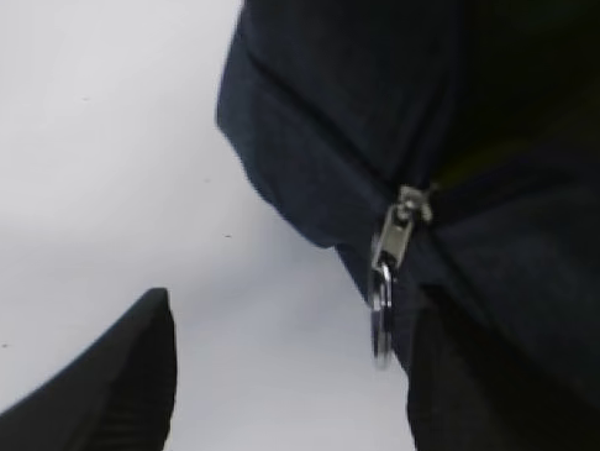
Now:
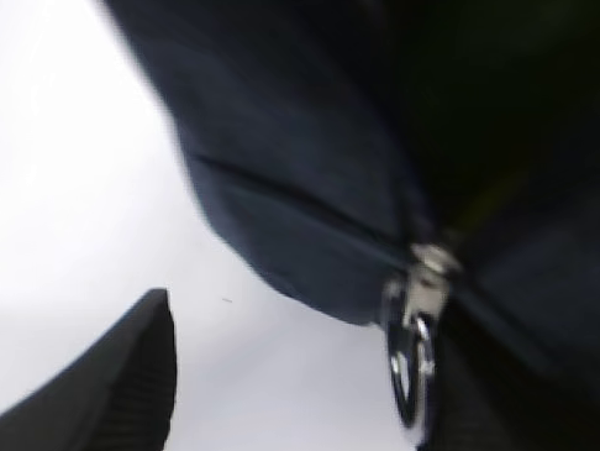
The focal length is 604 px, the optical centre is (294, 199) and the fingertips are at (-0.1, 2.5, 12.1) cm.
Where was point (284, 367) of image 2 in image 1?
[277, 304]
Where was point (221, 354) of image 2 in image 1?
[217, 286]
